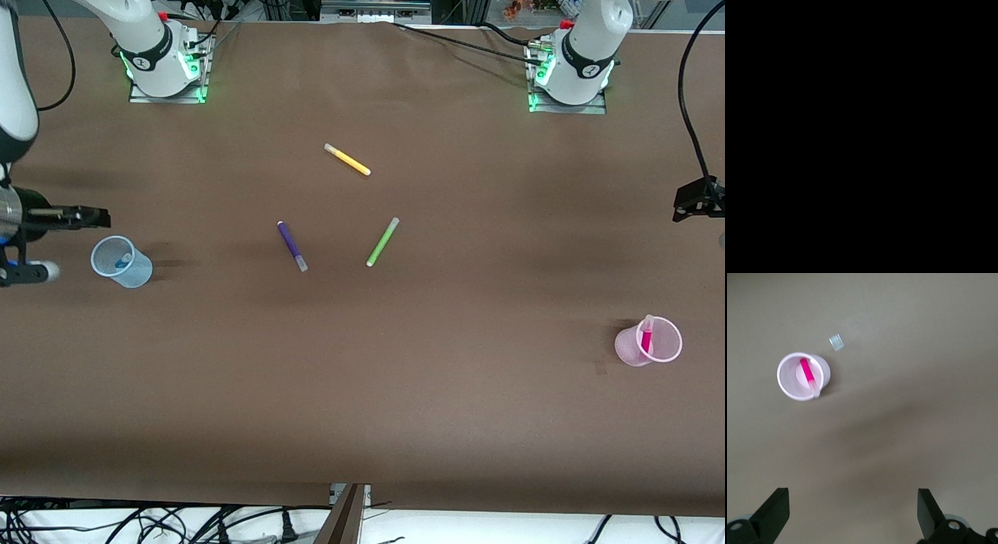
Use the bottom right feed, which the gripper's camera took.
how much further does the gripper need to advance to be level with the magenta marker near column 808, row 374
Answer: 27.9 centimeters.
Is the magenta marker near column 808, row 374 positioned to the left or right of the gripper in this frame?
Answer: Left.
